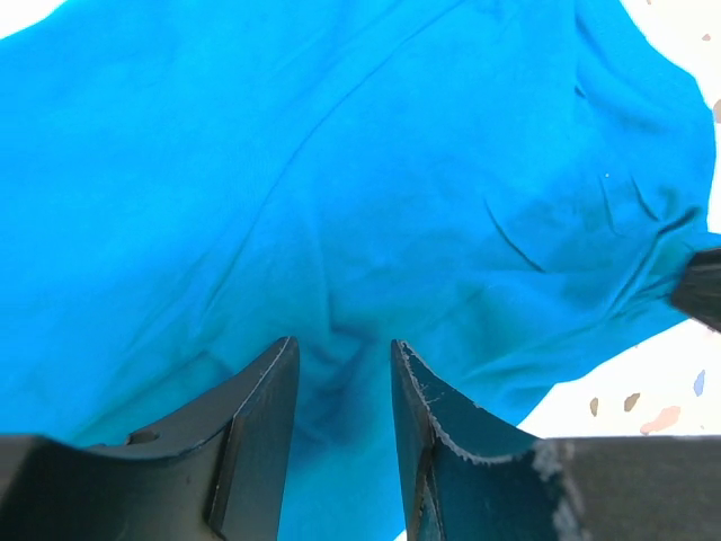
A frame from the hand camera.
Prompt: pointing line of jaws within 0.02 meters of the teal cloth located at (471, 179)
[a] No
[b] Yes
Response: [a]

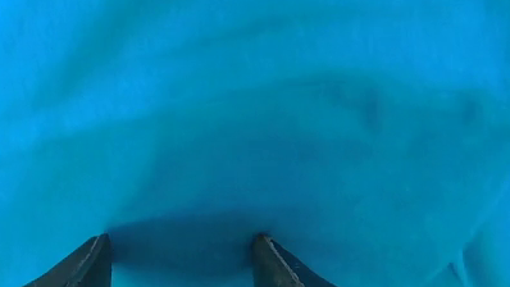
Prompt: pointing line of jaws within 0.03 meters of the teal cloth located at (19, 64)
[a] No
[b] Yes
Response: [a]

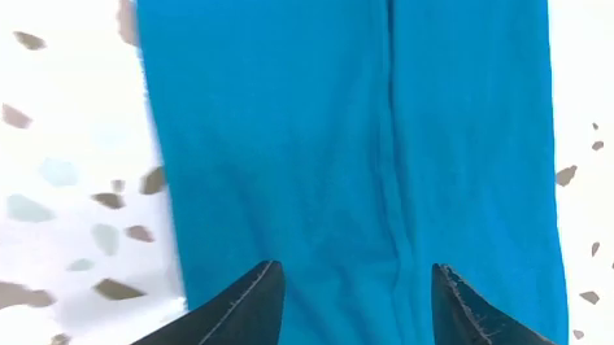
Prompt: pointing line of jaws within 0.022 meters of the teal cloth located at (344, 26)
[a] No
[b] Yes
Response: [b]

